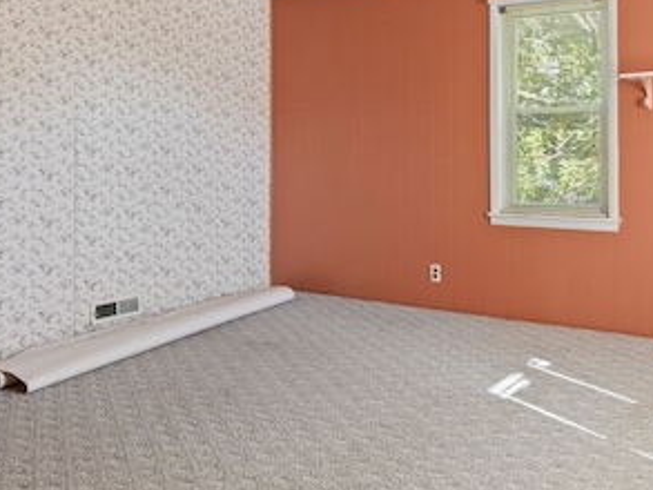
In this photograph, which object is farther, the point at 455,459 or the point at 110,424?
the point at 110,424

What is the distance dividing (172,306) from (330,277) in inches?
46.7

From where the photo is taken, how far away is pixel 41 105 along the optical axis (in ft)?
14.0

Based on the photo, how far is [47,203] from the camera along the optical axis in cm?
437

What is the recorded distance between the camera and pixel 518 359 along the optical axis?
379 cm

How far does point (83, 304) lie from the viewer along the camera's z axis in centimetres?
461

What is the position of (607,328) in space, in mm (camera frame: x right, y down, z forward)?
(1783, 530, 4195)

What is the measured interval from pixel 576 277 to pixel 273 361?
196 centimetres

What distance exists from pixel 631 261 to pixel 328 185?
7.89 ft

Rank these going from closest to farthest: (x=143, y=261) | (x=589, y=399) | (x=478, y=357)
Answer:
1. (x=589, y=399)
2. (x=478, y=357)
3. (x=143, y=261)

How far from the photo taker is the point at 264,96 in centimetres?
568

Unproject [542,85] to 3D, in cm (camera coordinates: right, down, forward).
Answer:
(144, -106, 432)

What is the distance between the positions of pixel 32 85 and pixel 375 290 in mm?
2661

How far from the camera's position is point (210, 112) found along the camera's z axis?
17.3 feet

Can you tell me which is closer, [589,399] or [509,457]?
[509,457]

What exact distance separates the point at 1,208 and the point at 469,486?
3.05 m

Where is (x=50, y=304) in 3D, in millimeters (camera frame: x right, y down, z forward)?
(-1594, 320, 4438)

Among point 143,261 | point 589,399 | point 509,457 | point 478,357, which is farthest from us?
point 143,261

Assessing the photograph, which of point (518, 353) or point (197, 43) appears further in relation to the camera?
point (197, 43)

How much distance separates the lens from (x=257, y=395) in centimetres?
351

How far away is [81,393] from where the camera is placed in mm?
3663

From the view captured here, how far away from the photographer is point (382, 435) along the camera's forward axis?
2.94 meters

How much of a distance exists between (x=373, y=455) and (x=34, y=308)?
2.50m
